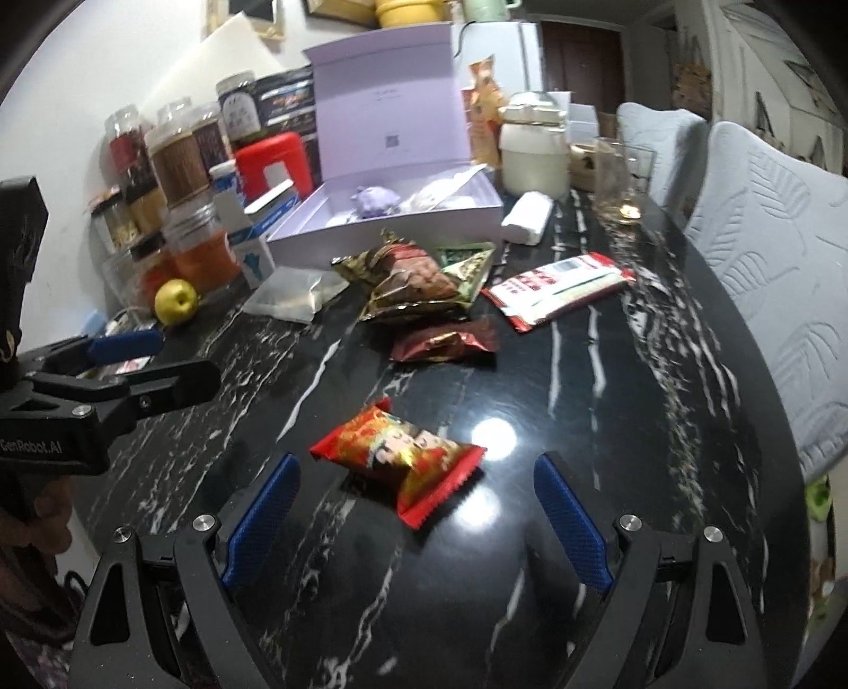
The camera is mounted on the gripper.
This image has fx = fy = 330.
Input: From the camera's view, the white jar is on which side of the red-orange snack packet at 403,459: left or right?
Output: Right
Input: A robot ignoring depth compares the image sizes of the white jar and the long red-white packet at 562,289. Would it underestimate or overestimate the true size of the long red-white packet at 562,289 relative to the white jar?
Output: Overestimate
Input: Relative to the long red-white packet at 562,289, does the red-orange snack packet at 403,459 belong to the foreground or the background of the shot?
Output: The foreground
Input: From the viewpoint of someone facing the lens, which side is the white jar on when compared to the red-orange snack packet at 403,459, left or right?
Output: Left
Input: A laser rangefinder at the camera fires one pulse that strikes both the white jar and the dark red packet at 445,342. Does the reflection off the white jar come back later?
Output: Yes
